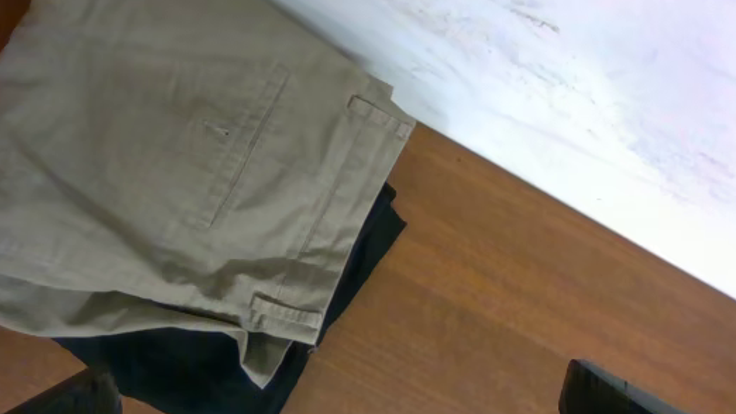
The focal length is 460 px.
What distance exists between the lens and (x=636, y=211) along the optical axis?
0.464m

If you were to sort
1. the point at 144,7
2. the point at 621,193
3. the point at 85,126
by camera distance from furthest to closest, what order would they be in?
1. the point at 621,193
2. the point at 144,7
3. the point at 85,126

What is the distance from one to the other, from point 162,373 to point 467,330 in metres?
0.267

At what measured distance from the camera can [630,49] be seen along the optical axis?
0.309 meters

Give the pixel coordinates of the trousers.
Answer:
(133, 182)

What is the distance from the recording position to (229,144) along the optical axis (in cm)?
34.2

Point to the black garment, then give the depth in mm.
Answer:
[209,379], 324 mm

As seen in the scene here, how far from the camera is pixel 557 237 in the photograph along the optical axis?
0.489 metres

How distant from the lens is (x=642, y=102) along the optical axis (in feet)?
1.126

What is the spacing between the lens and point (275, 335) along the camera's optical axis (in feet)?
1.045

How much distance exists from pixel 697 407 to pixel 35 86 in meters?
0.670

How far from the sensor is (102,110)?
1.048 feet

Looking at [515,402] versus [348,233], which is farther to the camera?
[515,402]

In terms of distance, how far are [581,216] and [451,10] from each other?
0.283m

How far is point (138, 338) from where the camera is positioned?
323 millimetres

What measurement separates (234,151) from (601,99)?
0.914 feet

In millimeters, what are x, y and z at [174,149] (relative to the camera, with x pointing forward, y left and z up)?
(330, 142, 42)

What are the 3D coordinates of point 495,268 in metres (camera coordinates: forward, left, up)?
(0.458, -0.126, -0.061)

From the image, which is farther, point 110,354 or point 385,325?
point 385,325
